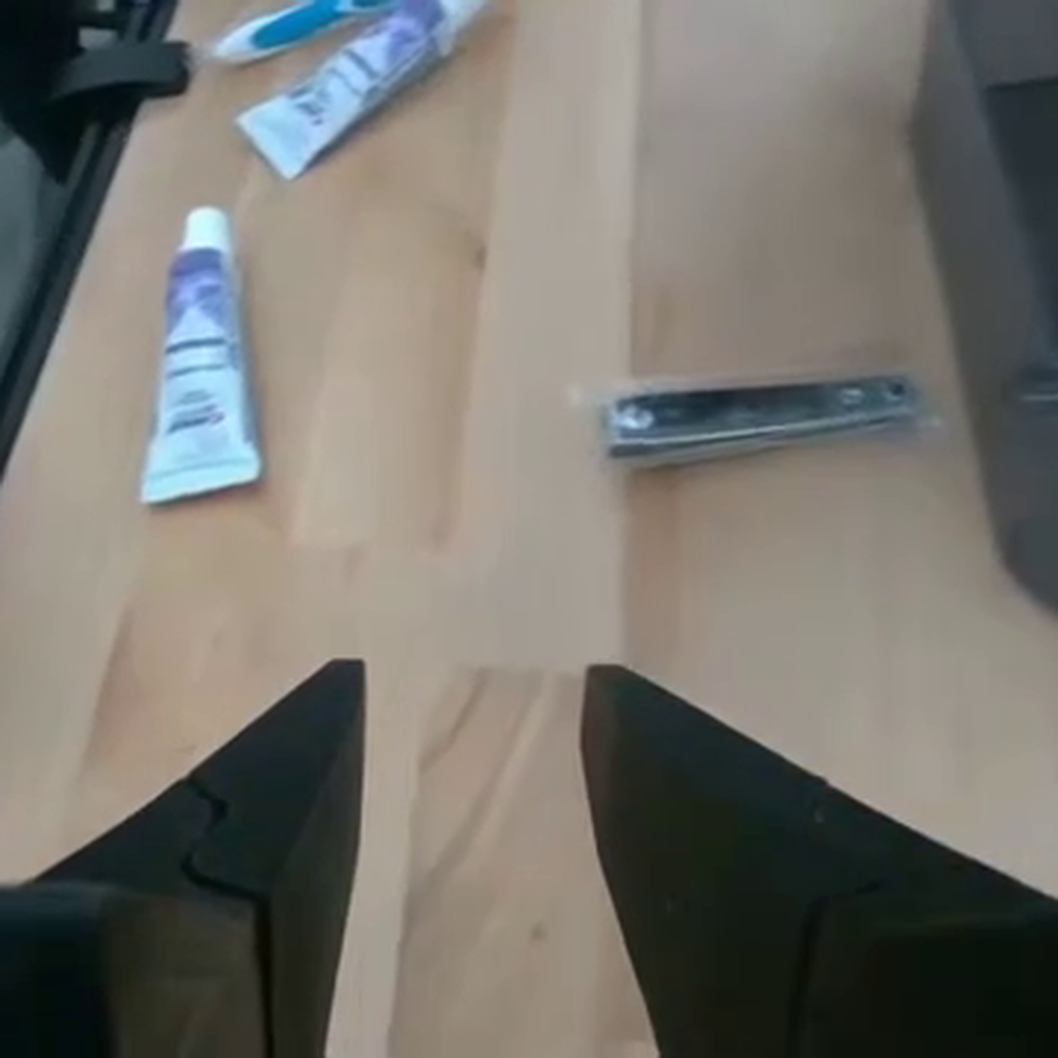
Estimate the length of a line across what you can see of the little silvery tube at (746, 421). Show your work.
Real span: about 8.0 cm
Edges: (603, 430), (919, 411)
Apparent span = sqrt((919 - 603)^2 + (430 - 411)^2) = 317 px
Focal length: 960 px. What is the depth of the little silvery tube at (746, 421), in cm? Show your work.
Depth = focal length * real span / apparent span = 960 * 8.0 / 317 = 24.2 cm
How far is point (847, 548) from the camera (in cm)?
23.0
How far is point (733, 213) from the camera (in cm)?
28.6
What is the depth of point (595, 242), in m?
0.293
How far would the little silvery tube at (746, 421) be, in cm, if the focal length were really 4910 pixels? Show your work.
Depth = focal length * real span / apparent span = 4910 * 8.0 / 317 = 123.9 cm
